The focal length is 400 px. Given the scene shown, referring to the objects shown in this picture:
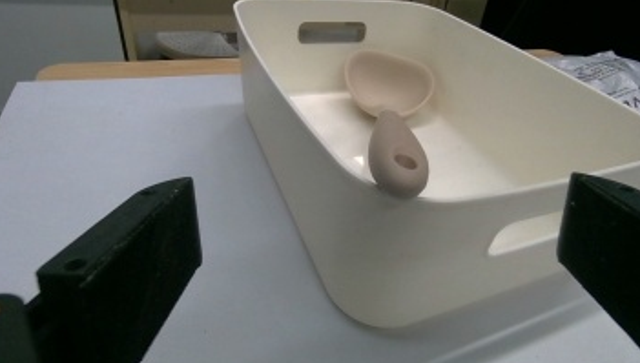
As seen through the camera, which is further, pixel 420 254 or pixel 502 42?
pixel 502 42

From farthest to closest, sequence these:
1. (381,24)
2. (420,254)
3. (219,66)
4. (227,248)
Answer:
(219,66) > (381,24) > (227,248) > (420,254)

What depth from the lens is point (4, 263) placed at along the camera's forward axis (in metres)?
0.218

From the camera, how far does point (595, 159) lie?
246 mm

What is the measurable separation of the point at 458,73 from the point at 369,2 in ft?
0.352

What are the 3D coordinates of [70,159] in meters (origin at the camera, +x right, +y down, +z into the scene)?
(-0.178, -0.016, 0.289)

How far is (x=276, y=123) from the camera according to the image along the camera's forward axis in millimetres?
229

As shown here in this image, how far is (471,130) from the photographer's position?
346 mm

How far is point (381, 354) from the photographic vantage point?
19.6cm

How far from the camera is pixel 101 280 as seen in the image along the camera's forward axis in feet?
0.206

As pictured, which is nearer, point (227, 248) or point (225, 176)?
point (227, 248)

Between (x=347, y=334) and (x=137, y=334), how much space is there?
147mm

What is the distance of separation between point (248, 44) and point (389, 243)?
15.9 cm

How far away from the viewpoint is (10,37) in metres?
1.124

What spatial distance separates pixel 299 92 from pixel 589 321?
0.972ft

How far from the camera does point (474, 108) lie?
1.113 ft

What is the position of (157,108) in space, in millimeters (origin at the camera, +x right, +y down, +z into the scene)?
(-143, -65, 354)

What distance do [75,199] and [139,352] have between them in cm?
22.3

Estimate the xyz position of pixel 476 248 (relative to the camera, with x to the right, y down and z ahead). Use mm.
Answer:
(68, 29, 169)

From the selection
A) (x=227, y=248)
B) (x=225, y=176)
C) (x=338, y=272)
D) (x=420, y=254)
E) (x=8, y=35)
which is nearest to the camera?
(x=420, y=254)

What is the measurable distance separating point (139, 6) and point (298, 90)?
44.23 inches

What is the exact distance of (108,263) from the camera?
6.4cm
